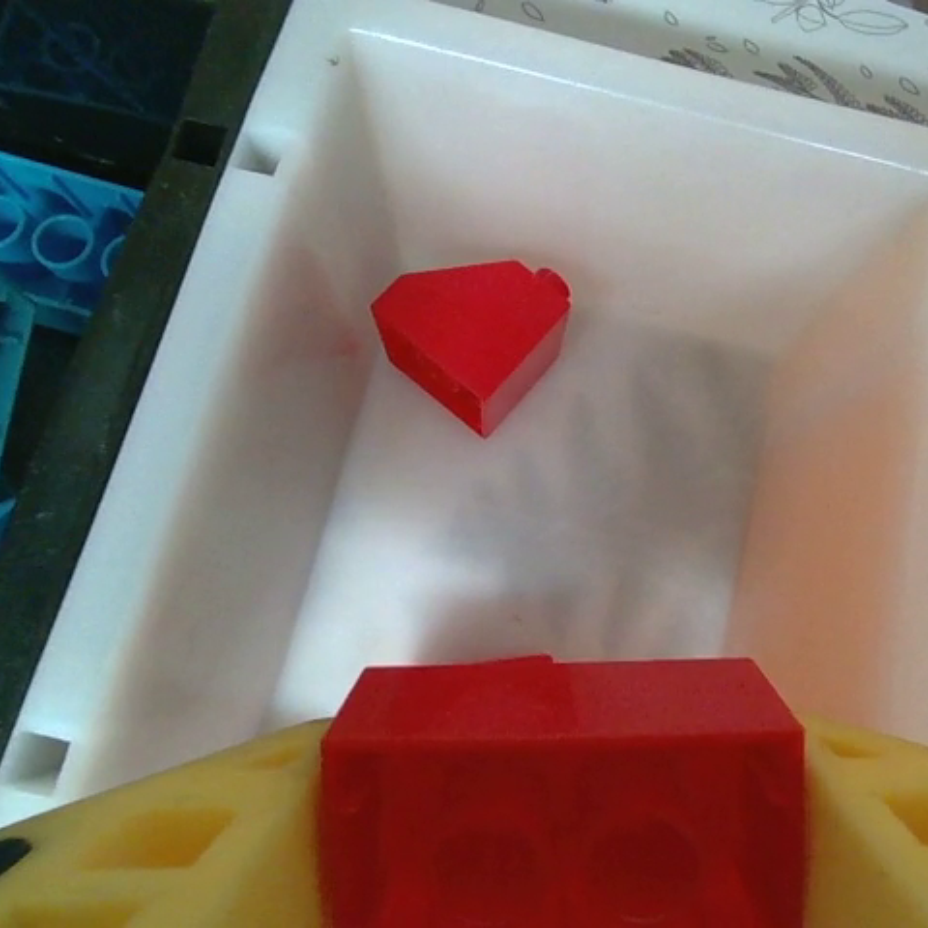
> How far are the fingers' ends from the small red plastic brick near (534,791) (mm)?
23 millimetres.
